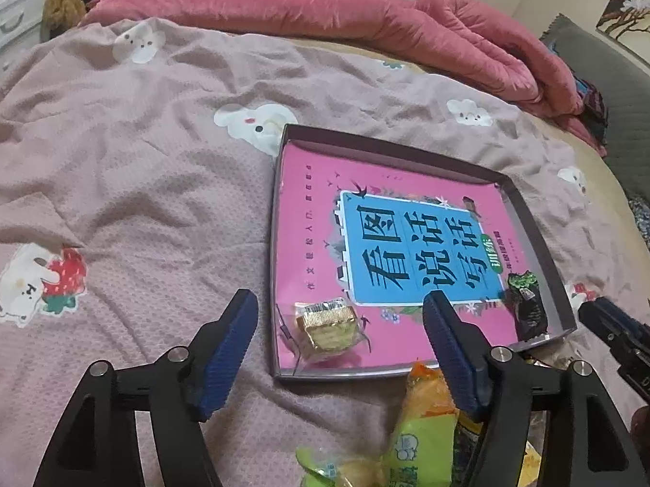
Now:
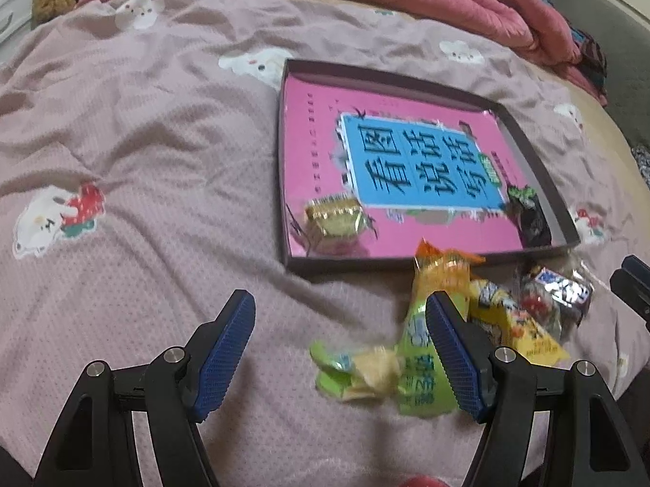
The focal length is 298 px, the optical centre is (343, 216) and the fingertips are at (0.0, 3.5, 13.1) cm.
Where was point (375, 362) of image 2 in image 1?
[360, 473]
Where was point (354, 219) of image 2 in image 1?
[348, 332]
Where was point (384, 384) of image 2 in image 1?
out of view
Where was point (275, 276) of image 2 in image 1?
[263, 388]
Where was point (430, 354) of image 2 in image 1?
[414, 466]
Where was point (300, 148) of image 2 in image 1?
[295, 234]
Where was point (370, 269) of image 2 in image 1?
[361, 381]
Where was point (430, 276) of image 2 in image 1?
[421, 397]
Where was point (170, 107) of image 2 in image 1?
[157, 174]
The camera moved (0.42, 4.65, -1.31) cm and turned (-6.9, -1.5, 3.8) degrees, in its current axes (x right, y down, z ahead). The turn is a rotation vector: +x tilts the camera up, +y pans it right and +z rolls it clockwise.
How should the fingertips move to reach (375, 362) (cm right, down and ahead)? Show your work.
Match in image 1: (360, 473)
Lens distortion: too large to triangulate
Estimated depth ≈ 14.6 cm
Right of the camera ≈ 1.8 cm
Down from the camera ≈ 7.9 cm
Offset = (right, down, depth) - fingertips = (1.8, 7.9, 14.6) - (0.0, 3.5, 13.1) = (1.8, 4.4, 1.5) cm
Between the fingers? no
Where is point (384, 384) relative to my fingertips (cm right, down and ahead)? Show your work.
Match in image 1: out of view, so can't triangulate
Estimated depth ≈ 14.2 cm
Right of the camera ≈ 2.3 cm
Down from the camera ≈ 9.1 cm
Offset = (right, down, depth) - fingertips = (2.3, 9.1, 14.2) - (0.0, 3.5, 13.1) = (2.3, 5.6, 1.1) cm
Between the fingers? no
